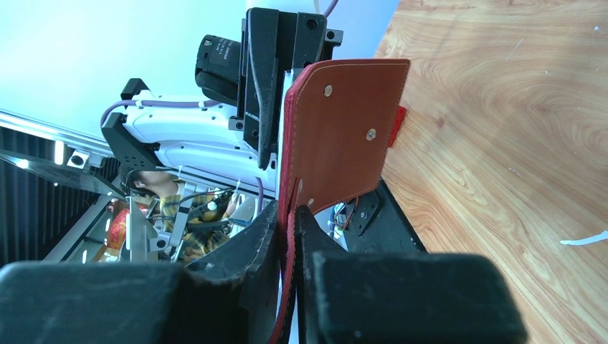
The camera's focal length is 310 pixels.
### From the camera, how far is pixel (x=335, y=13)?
0.669m

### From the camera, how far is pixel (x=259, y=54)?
0.215m

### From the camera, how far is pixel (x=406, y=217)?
0.383m

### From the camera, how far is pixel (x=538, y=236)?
0.226m

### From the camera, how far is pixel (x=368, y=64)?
0.132m

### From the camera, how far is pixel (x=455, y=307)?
0.031m

